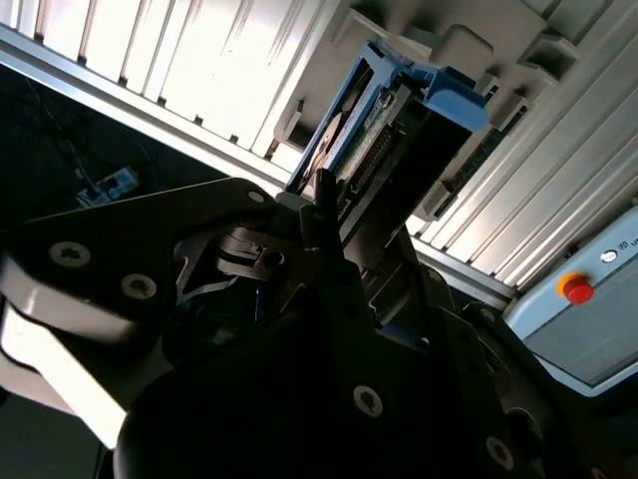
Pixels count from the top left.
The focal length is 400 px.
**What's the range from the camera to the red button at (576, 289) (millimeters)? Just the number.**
446

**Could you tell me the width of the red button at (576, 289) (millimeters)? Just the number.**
29

